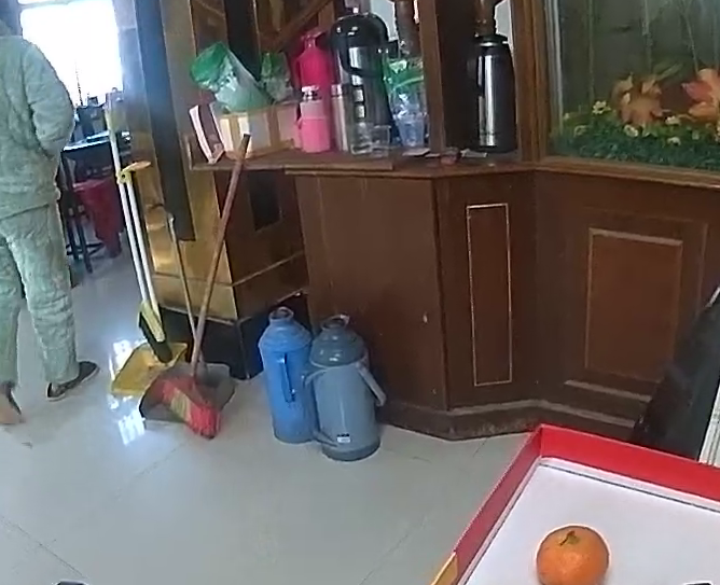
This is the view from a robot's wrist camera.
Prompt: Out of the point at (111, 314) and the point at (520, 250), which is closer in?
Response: The point at (520, 250).

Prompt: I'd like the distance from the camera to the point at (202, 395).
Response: 6 feet.

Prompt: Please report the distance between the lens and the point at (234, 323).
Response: 7 feet.

